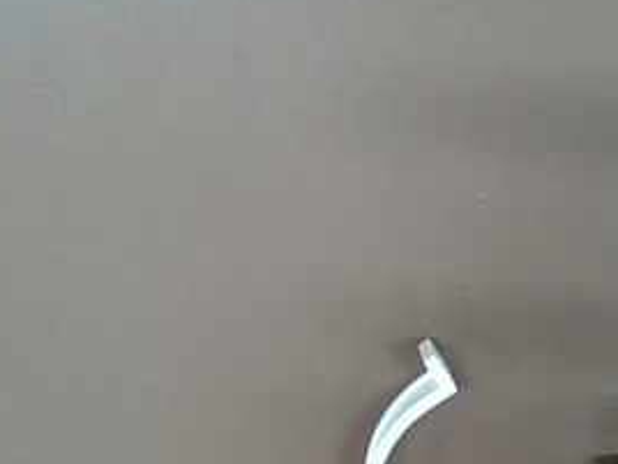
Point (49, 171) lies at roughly 48 cm from the camera.
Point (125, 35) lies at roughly 46 cm from the camera.
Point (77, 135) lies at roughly 47 cm from the camera.
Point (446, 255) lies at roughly 48 cm from the camera.
